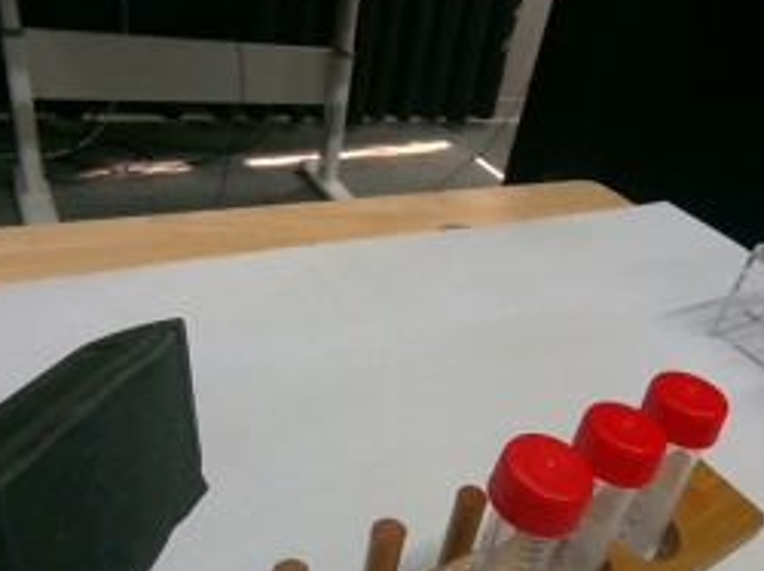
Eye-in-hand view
Question: If I want to set a napkin beside the red cap at (686, 404) on the side facing the red-capped graduated tube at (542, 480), which side of the red cap at (686, 404) is that in the image, right or left?
Answer: left

Question: If the hand sits mid-frame, which side of it, right or left, has less room to spare because of the red-capped graduated tube?
Answer: right

Question: If an object at the centre and the red cap at (686, 404) were listed from left to right, would the red cap at (686, 404) be listed before or after the centre object?
Answer: after

